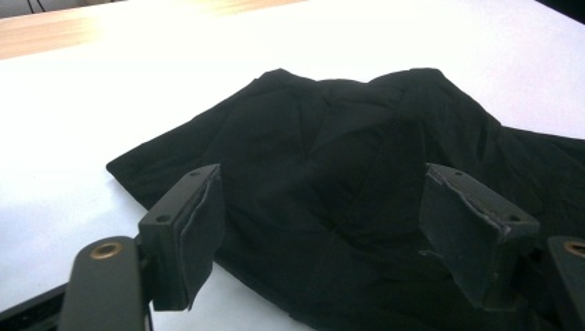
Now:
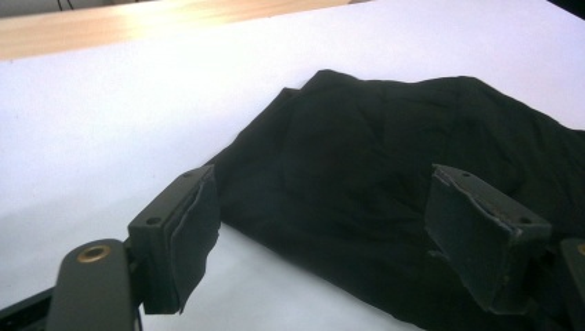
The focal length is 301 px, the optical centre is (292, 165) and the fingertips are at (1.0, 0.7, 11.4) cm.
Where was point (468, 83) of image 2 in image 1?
[419, 76]
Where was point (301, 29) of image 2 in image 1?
[264, 29]
